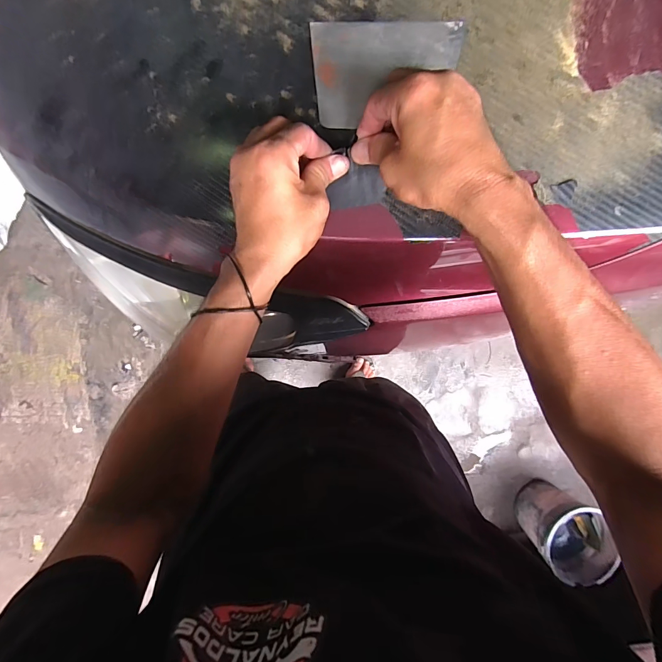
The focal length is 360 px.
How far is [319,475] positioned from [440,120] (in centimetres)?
29.4

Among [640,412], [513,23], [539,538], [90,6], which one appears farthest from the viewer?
[539,538]

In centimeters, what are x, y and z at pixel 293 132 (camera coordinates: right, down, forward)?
(-3.1, -16.3, 28.5)

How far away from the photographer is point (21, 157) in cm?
44.4

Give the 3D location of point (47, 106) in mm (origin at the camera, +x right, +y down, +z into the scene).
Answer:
(-332, -264, 406)

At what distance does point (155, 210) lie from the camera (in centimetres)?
38.8

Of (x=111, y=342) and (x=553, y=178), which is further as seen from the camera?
(x=111, y=342)

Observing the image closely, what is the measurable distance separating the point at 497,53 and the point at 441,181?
18.5cm

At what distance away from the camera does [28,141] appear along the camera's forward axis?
1.394 feet

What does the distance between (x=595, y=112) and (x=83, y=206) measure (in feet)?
1.829

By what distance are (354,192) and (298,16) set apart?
0.590 feet

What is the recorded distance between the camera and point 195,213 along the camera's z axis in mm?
385

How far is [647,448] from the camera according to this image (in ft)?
0.750

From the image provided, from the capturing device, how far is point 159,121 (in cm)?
37.0

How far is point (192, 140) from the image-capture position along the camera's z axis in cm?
36.4

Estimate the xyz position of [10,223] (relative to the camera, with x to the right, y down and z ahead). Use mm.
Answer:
(-1091, -371, 1198)

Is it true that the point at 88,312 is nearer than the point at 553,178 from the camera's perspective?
No

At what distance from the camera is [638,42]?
311 millimetres

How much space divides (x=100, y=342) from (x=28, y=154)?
968 mm

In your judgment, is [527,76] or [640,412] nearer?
[640,412]

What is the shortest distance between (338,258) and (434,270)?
0.103 m

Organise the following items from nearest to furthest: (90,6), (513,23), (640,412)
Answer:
(640,412) → (513,23) → (90,6)

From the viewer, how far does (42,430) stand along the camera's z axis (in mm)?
1282
